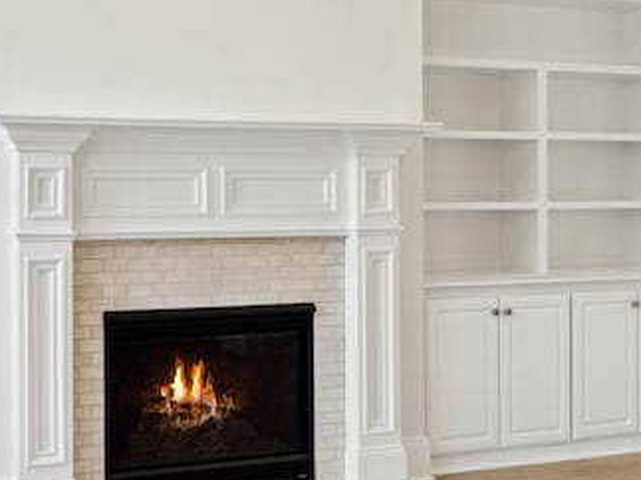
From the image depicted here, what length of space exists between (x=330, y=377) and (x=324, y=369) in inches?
1.7

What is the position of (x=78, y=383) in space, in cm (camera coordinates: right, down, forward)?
(-90, 54, 432)

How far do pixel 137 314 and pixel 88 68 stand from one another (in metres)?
0.95

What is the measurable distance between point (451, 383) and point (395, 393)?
381 mm

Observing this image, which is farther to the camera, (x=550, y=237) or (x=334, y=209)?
(x=550, y=237)

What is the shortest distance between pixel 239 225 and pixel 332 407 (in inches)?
33.9

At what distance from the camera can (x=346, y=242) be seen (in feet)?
15.8

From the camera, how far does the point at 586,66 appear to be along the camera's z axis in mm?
5644

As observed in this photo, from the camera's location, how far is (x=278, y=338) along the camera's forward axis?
4752mm

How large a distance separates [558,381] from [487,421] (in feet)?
1.35

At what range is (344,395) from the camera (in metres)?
4.84

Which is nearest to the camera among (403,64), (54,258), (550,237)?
(54,258)

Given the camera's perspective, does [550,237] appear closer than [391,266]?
No

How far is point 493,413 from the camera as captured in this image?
526 centimetres

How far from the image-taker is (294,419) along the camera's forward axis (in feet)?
15.8

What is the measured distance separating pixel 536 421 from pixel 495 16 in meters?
1.90

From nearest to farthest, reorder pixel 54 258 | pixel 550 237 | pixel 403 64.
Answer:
pixel 54 258
pixel 403 64
pixel 550 237

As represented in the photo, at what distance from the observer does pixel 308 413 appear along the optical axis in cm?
479

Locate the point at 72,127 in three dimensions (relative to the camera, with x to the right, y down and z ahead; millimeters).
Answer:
(-883, -399, 4115)

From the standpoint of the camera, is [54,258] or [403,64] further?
[403,64]

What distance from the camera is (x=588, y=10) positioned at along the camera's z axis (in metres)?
5.96

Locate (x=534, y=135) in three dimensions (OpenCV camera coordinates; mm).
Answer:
(976, -479, 5473)

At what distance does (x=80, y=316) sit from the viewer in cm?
432
